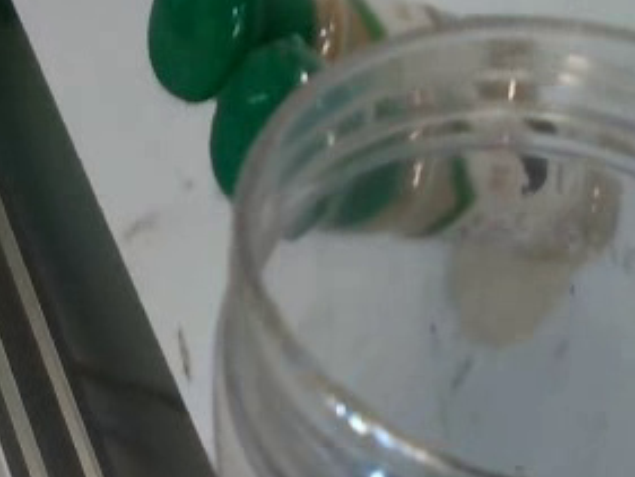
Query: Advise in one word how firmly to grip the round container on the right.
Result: Gently
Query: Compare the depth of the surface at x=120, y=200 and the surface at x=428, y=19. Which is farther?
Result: surface at x=120, y=200
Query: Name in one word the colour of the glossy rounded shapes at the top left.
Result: Green
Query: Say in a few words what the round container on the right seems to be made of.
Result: Clear plastic or glass
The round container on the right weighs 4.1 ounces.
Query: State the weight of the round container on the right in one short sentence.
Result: The round container weighs 4.1 ounces.
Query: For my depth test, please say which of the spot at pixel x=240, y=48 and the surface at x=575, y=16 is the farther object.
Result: surface at x=575, y=16
